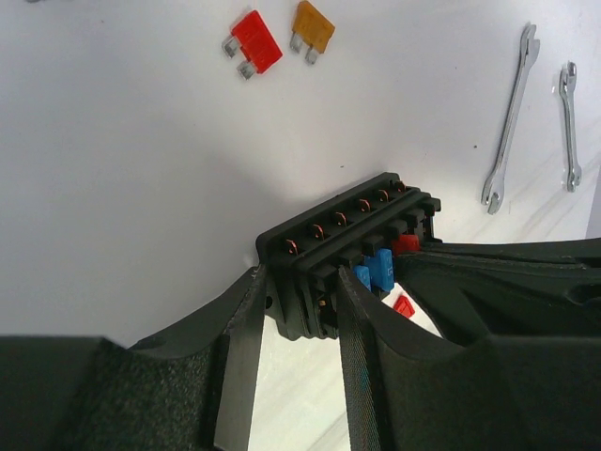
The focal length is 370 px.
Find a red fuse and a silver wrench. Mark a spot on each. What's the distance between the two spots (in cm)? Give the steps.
Red fuse: pixel (251, 37), depth ≈ 13.4 cm
Silver wrench: pixel (493, 193), depth ≈ 30.2 cm
Offset in the image plane ≈ 18.2 cm
Depth offset = 30.2 - 13.4 = 16.8 cm
Distance = √(offset in the image plane² + depth offset²) = √(18.2² + 16.8²) = 24.8 cm
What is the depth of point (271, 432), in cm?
18.1
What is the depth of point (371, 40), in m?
0.18
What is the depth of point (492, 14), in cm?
25.6
